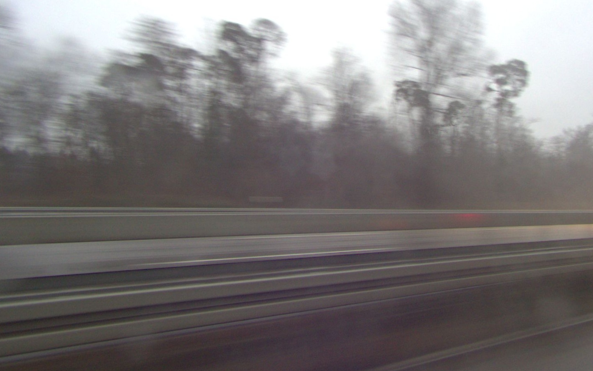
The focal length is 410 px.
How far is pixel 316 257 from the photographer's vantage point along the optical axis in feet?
14.8

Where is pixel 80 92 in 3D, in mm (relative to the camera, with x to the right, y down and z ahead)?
(-18165, -7574, 35657)

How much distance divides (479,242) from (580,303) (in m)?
1.44

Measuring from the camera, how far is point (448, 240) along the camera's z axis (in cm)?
493

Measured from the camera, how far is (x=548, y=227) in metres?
6.15

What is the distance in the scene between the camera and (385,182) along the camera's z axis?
36.0 meters

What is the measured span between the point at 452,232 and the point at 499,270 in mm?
702

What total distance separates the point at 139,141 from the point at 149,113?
2.25 m

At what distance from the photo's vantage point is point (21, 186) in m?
2.86

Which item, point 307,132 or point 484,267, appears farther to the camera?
point 307,132

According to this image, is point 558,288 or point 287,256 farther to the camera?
point 558,288

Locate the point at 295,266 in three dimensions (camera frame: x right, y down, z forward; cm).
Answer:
(0, 78, 405)

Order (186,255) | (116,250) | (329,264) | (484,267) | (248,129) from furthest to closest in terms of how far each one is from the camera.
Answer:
(248,129)
(484,267)
(329,264)
(186,255)
(116,250)

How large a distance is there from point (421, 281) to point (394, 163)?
34.4 metres

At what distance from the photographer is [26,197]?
2.78 metres

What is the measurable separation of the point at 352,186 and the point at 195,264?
30.9 metres

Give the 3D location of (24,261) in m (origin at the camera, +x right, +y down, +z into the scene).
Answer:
(-1.92, 0.52, 3.00)

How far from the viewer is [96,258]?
3037mm

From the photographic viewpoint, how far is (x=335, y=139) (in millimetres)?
40335

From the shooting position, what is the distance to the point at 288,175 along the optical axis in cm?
3319

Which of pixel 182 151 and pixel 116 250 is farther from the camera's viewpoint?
pixel 182 151

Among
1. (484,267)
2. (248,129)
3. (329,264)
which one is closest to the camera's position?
(329,264)

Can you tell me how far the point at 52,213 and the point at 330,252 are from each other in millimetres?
2762
